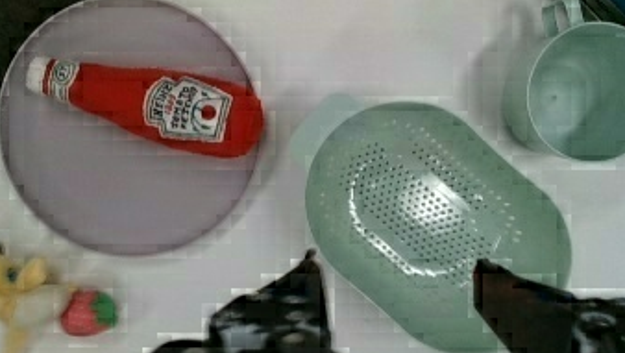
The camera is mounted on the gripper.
### Find the strainer and give the pixel.
(435, 217)

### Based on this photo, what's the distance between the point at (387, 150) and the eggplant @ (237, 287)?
not visible

### Say the depth of the point at (539, 226).
approximately 521 millimeters

### For this image, determine the depth of the point at (461, 215).
approximately 535 millimeters

